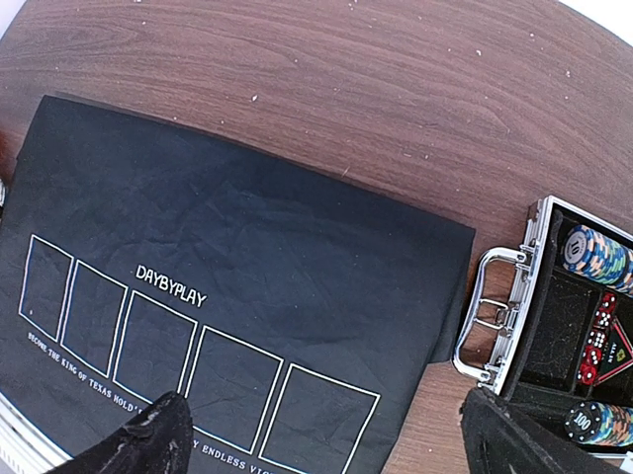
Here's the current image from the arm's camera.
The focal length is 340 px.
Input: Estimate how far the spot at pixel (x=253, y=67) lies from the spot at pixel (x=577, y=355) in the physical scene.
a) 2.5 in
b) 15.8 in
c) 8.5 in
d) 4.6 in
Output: b) 15.8 in
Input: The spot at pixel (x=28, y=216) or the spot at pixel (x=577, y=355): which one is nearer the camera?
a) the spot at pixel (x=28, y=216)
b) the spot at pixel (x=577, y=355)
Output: b) the spot at pixel (x=577, y=355)
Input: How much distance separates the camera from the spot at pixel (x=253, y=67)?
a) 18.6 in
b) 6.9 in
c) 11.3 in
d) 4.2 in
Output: c) 11.3 in
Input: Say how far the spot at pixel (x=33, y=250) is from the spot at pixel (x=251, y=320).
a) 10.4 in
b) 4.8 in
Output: a) 10.4 in
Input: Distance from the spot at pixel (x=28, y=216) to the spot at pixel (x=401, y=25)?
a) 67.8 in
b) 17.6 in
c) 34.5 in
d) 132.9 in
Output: b) 17.6 in
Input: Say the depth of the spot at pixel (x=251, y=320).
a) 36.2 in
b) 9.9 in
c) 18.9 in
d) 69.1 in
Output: b) 9.9 in
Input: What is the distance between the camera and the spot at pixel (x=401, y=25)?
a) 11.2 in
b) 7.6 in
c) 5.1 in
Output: a) 11.2 in
